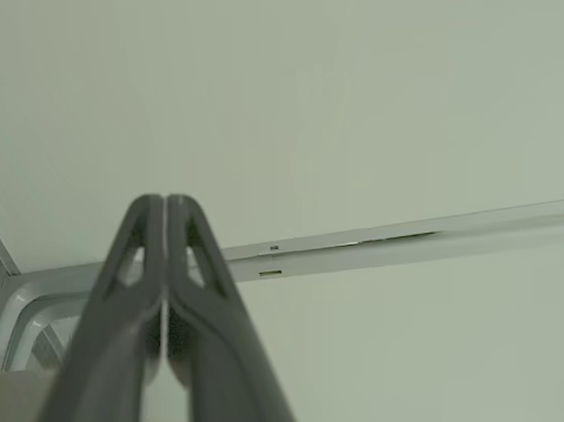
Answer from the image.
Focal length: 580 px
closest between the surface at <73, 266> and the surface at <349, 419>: the surface at <73, 266>
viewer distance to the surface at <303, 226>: 85.8 centimeters
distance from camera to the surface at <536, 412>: 116.9 centimeters
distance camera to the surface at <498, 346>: 103.6 centimeters
